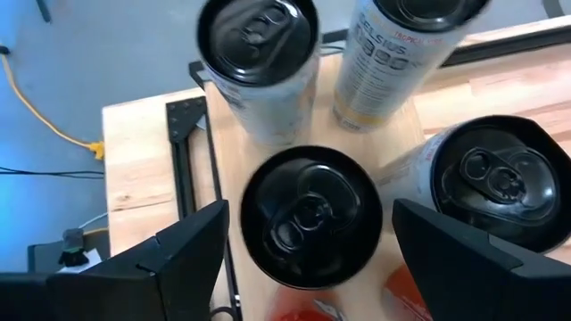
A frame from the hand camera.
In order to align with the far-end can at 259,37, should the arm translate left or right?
left
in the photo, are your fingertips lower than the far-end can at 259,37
yes
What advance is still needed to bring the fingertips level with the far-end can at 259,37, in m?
roughly 0.039 m
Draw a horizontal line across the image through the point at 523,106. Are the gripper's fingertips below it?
yes
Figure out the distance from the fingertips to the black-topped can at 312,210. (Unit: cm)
roughly 0.1 cm
